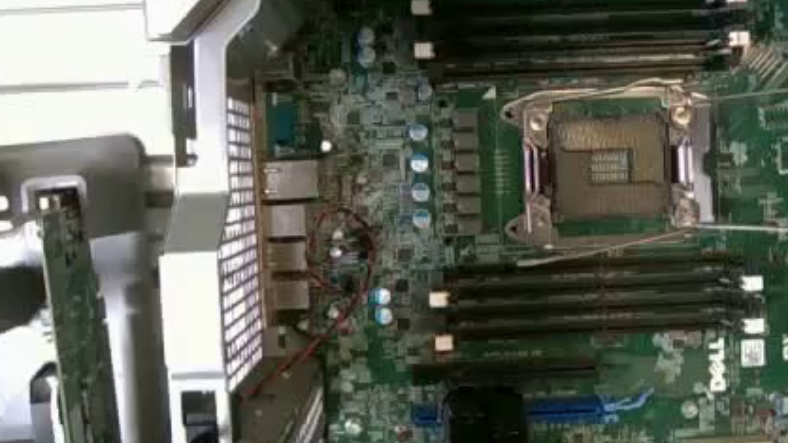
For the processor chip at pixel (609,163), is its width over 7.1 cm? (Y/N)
N
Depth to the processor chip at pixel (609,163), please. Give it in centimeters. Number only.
35.7
